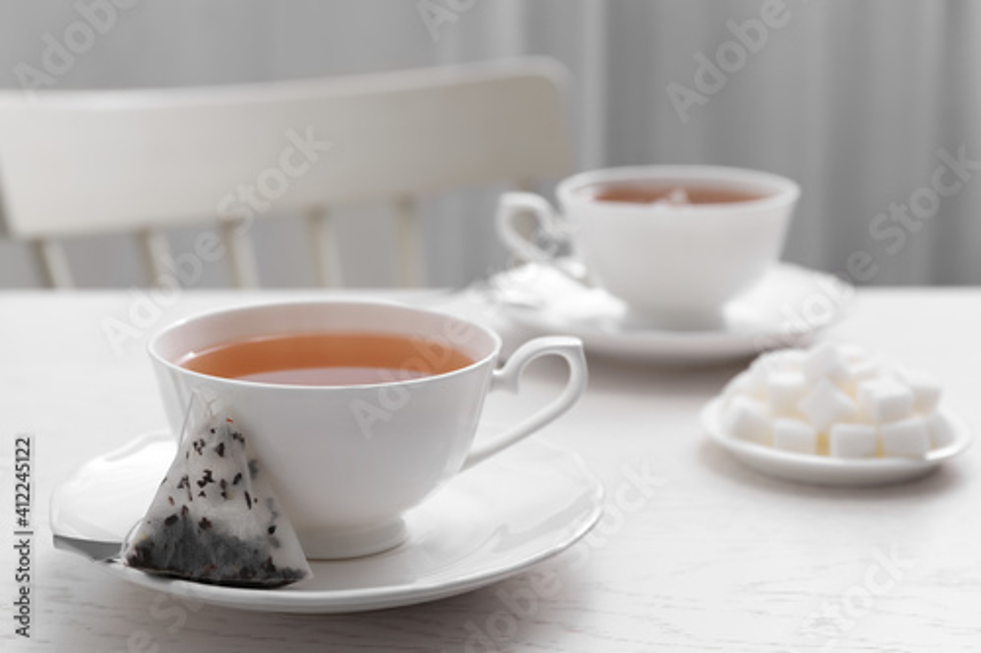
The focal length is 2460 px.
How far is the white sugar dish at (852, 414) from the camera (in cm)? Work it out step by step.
Edge pixels: (702, 422), (964, 424)
Actual span ~ 7.5 cm
Span in the image = sqrt((964 - 702)**2 + (424 - 422)**2) = 262 px
Distance = focal length * actual span / span in the image = 2460 * 7.5 / 262 = 70.4 cm
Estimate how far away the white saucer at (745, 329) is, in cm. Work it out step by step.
Edge pixels: (492, 299), (853, 299)
Actual span ~ 12.7 cm
Span in the image = 853 - 492 = 361 px
Distance = focal length * actual span / span in the image = 2460 * 12.7 / 361 = 86.5 cm
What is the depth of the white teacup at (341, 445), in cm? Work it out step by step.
Edge pixels: (156, 380), (586, 380)
Actual span ~ 10.9 cm
Span in the image = 586 - 156 = 430 px
Distance = focal length * actual span / span in the image = 2460 * 10.9 / 430 = 62.4 cm
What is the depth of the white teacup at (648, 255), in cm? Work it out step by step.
Edge pixels: (495, 227), (788, 227)
Actual span ~ 10.1 cm
Span in the image = 788 - 495 = 293 px
Distance = focal length * actual span / span in the image = 2460 * 10.1 / 293 = 84.8 cm
